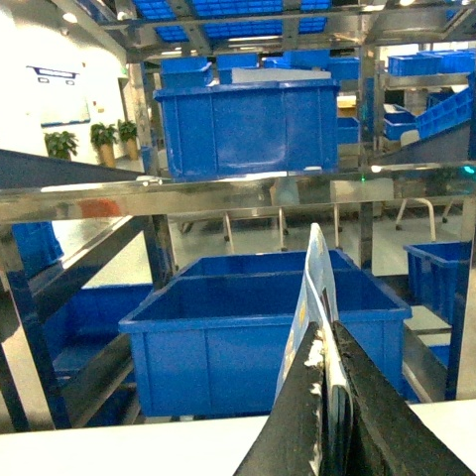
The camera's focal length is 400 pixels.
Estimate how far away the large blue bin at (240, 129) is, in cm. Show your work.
Actual size ≈ 32.6 cm
Opposite edges: (165, 136), (335, 122)
Apparent size = √((335 − 165)² + (136 − 122)²) = 171 px
Distance = focal length × actual size / apparent size = 400 × 32.6 / 171 = 76.3 cm
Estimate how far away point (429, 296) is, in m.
1.147
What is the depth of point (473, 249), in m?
0.513
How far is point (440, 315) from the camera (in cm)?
108.2
